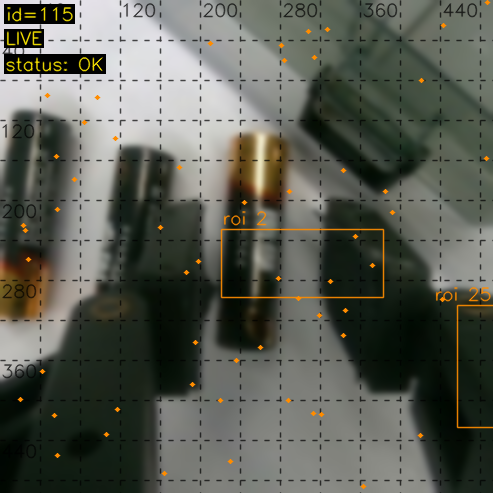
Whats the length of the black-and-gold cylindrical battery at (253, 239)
50mm
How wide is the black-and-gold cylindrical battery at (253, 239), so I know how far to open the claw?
13mm
